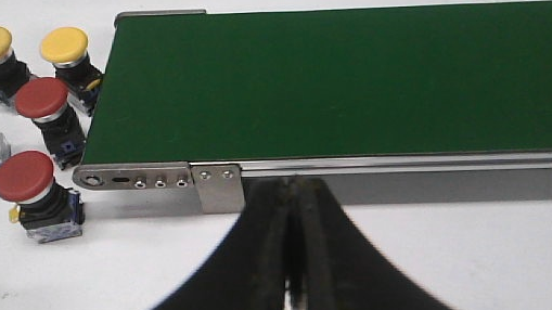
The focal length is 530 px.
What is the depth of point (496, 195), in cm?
41.8
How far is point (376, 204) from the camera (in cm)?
41.7
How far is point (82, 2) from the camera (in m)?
0.576
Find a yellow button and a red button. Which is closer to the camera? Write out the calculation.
Yellow button: pixel (64, 46), depth ≈ 43.2 cm
Red button: pixel (26, 173), depth ≈ 35.7 cm
Comparison: 35.7 < 43.2
Answer: red button
